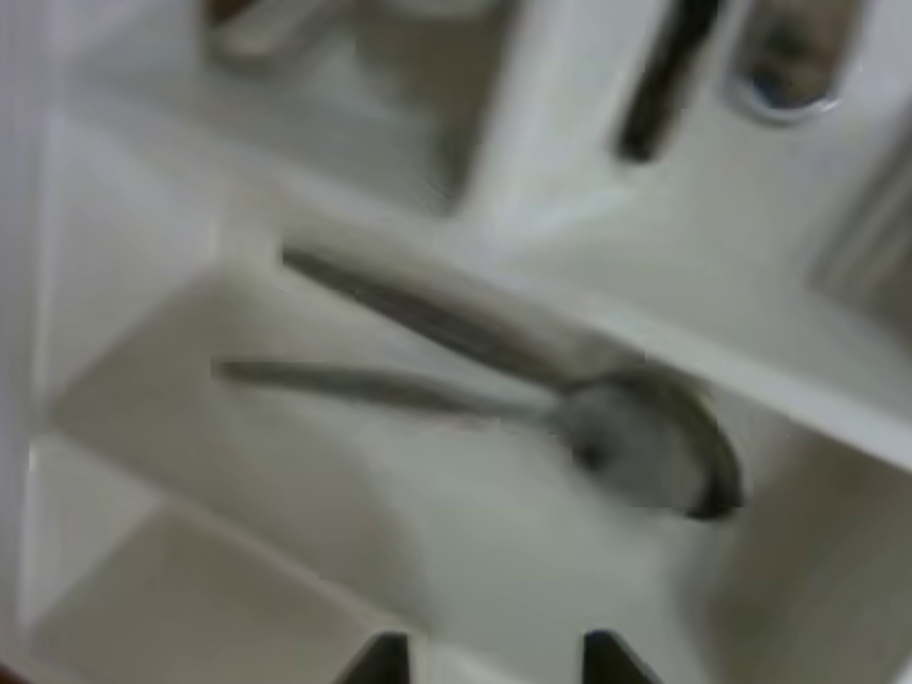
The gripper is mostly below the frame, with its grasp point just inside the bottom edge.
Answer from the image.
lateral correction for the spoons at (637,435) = right
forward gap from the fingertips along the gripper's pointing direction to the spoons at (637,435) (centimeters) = 8.0
